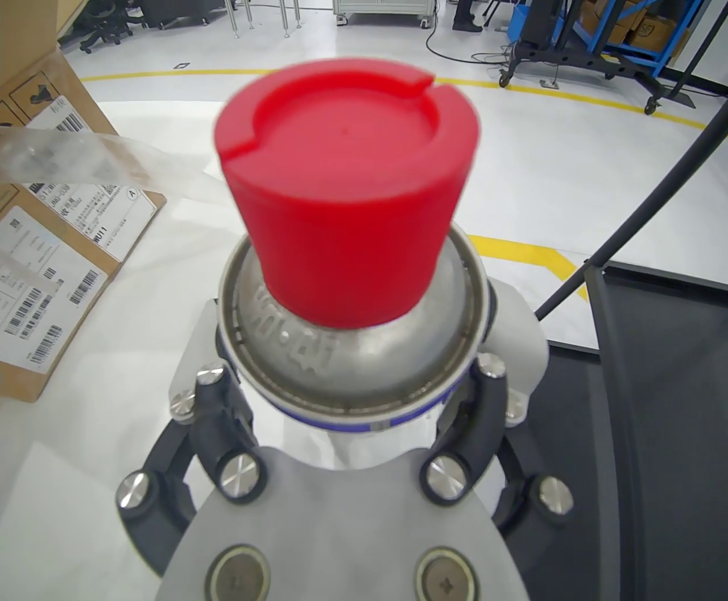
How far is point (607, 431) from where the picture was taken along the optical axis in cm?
59.9

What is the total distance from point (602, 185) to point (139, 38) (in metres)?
4.587

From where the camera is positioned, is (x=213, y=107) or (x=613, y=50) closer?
(x=213, y=107)

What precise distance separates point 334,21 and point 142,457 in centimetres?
379.3

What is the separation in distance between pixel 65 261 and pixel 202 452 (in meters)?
0.263

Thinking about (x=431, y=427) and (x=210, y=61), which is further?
(x=210, y=61)

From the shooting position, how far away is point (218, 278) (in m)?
0.254

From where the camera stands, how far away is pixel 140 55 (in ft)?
8.132

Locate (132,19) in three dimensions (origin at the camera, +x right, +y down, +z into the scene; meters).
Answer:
(-2.520, -3.129, 2.809)

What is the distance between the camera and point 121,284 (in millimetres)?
259

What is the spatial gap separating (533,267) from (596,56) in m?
2.003

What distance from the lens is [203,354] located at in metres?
0.089

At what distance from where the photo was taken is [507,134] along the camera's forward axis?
1.447 metres

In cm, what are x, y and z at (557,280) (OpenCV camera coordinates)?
(74.3, -3.0, 93.4)

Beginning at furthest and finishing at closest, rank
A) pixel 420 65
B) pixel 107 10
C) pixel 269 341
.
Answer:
1. pixel 107 10
2. pixel 420 65
3. pixel 269 341

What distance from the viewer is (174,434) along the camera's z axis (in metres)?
0.074

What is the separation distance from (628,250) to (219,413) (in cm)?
148.2

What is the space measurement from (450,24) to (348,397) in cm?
367.3

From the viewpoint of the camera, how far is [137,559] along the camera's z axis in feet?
0.509

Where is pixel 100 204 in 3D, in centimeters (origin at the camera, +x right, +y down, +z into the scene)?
(-22.9, -7.8, 23.9)

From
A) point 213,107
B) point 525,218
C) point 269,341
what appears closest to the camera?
point 269,341

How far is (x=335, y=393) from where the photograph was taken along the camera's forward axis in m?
0.075

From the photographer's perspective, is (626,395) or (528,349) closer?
(528,349)
